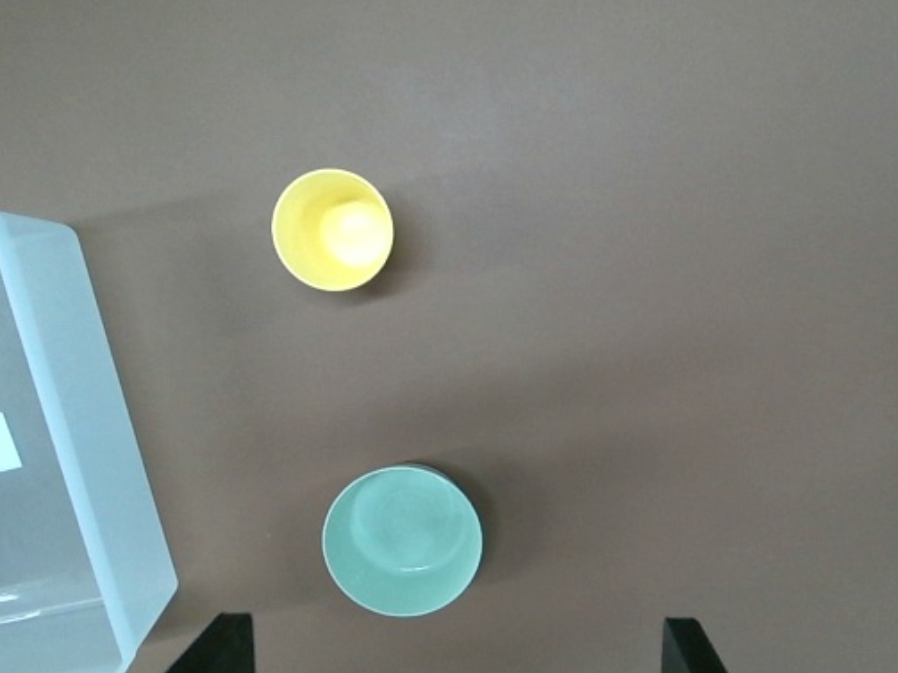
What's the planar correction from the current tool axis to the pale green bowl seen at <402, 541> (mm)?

It's 73 millimetres to the left and 113 millimetres down.

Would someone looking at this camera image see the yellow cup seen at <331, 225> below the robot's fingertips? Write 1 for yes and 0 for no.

0.

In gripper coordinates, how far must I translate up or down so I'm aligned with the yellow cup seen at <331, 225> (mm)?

The gripper's vertical error to the yellow cup seen at <331, 225>, expressed in its own frame, is 135 millimetres up.

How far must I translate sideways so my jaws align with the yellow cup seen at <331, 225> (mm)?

Looks like 118 millimetres to the left.

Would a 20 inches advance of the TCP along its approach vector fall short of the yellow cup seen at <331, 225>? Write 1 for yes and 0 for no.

0

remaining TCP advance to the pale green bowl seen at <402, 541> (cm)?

That'd be 38.4 centimetres.

